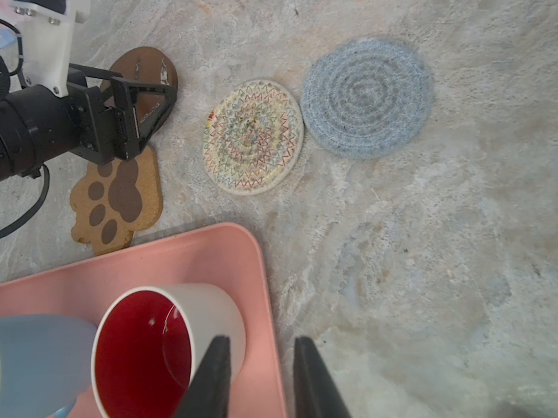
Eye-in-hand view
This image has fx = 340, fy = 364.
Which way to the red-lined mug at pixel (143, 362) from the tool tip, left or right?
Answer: left
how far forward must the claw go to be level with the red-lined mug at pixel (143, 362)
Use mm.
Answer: 111
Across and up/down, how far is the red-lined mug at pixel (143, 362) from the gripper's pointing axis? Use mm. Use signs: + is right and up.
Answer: [-98, -165]
